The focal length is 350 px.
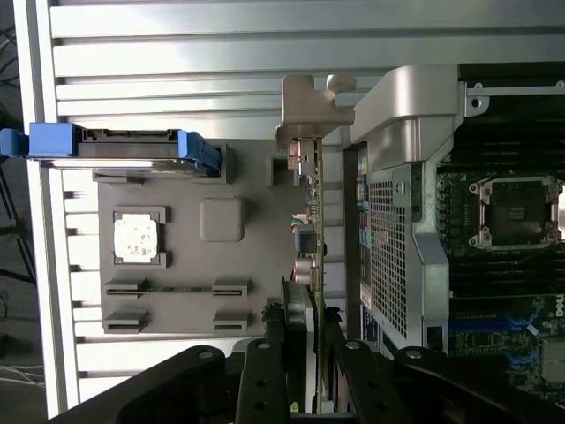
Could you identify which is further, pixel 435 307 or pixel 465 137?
pixel 465 137

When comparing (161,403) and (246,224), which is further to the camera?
(246,224)

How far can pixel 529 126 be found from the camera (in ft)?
1.16

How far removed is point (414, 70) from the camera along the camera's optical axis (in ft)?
0.66

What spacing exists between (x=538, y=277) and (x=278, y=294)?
275 millimetres

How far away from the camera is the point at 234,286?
34.9 centimetres

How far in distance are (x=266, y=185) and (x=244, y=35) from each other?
0.521 ft

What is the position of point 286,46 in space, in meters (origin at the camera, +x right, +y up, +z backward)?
(0.005, 0.179, -0.364)

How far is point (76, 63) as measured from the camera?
0.36 metres

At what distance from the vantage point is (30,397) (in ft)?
4.08

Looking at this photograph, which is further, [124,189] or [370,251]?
[124,189]

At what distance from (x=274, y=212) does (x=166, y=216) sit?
113 mm

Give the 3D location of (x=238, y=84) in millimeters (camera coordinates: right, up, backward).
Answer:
(-45, 140, -366)

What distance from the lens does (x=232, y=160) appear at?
0.36 meters

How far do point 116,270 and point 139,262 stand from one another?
0.03m

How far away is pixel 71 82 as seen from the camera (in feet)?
1.21

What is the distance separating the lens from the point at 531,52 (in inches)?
14.47

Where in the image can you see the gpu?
(320, 213)
